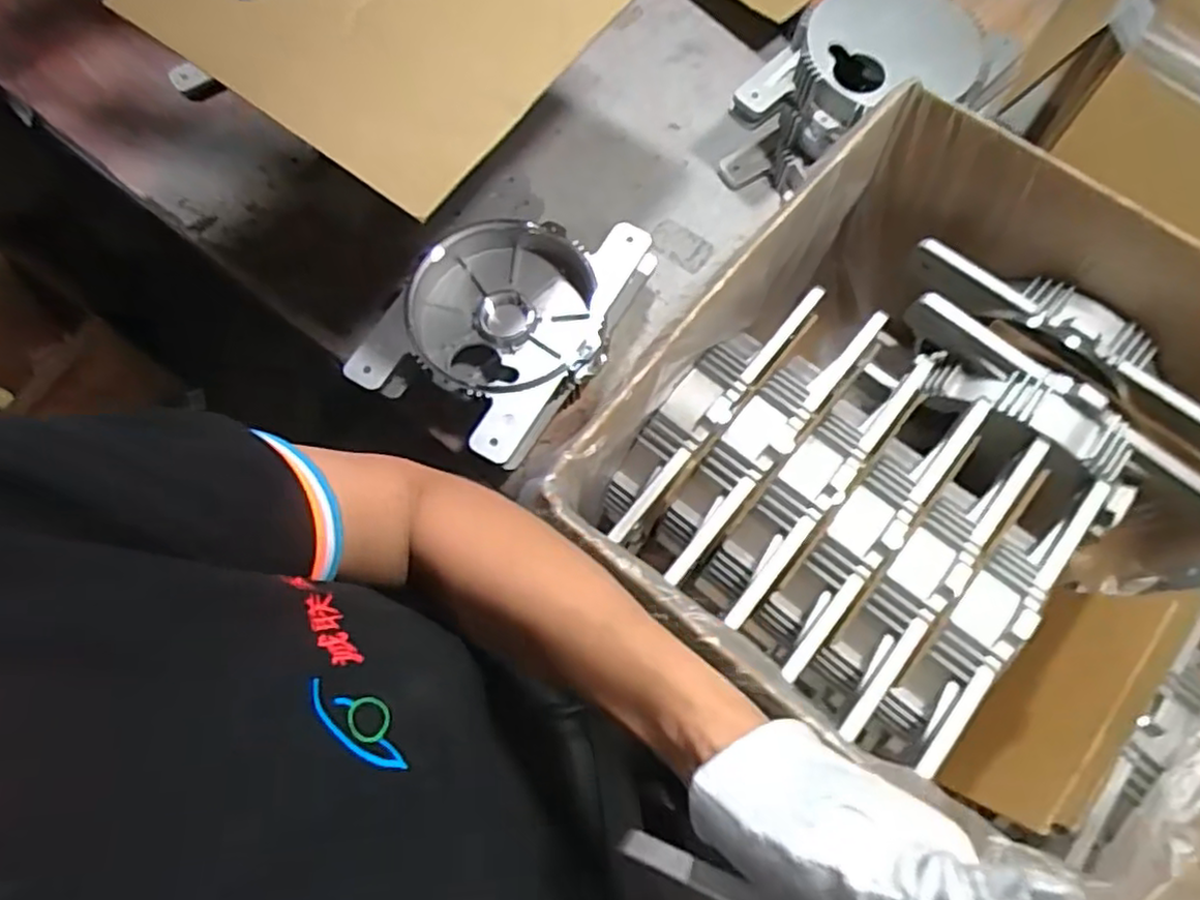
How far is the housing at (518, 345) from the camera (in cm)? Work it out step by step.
Edges: (636, 226), (468, 449)
Actual size ~ 27.5 cm
Size in pixels = sqrt((636 - 468)**2 + (449 - 226)**2) = 279 px
Focal length ~ 720 px
Distance from the camera = focal length * actual size / size in pixels = 720 * 27.5 / 279 = 71.0 cm
